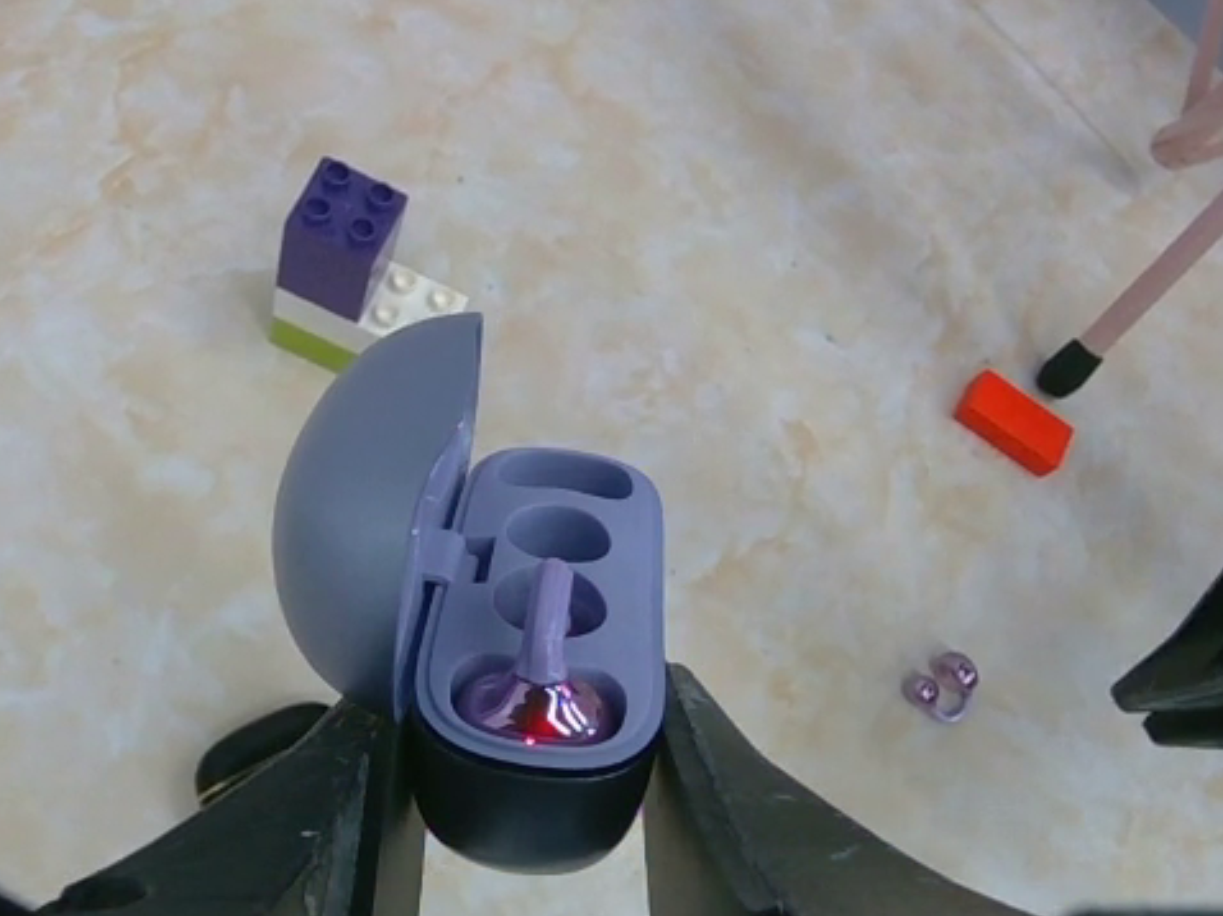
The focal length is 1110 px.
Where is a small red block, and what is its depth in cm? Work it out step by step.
Location: (996, 408)
Opposite edges: (965, 389), (1062, 456)
Span in the image = √((1062 - 965)² + (456 - 389)²) = 118 px
True span ≈ 5.4 cm
Distance from the camera = focal length × true span / span in the image = 1110 × 5.4 / 118 = 50.8 cm
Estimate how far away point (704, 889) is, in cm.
9.6
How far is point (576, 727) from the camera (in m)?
0.114
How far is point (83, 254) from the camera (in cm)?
42.0
